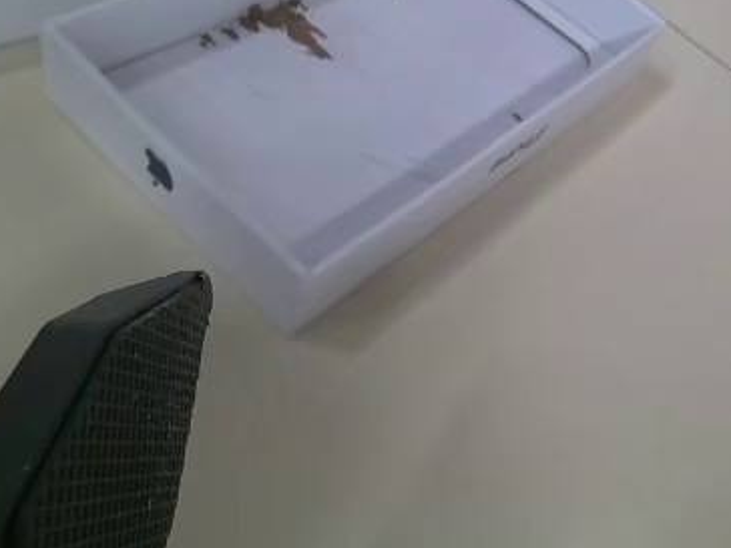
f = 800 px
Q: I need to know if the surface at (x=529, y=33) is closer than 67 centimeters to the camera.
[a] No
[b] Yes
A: b
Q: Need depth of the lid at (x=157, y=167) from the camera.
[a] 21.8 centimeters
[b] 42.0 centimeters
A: a
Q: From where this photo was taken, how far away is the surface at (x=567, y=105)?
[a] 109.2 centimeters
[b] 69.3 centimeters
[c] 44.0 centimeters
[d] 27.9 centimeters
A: d
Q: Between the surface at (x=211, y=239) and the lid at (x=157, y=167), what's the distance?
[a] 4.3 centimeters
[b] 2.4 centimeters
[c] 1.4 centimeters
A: b
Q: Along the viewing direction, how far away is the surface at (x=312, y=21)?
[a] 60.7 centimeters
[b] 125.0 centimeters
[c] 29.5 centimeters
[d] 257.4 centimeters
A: c
